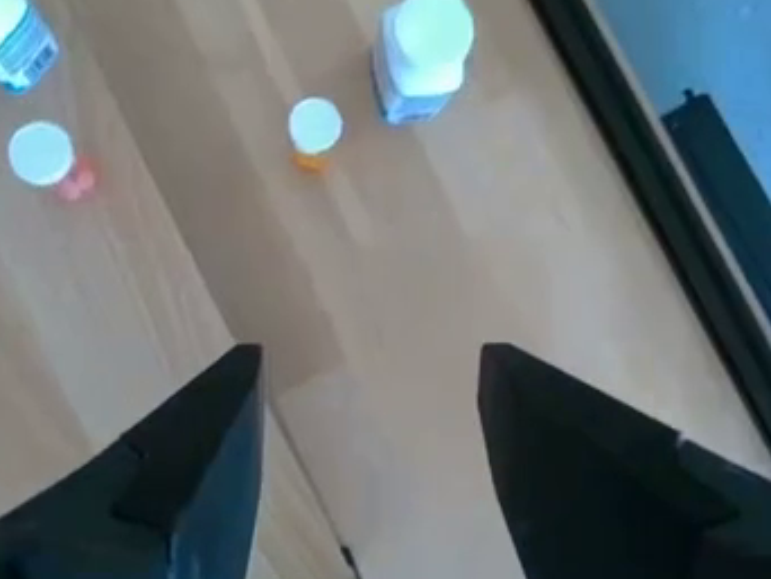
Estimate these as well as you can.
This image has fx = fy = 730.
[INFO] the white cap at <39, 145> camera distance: 12.4 inches
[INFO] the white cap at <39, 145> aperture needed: 1.1 inches
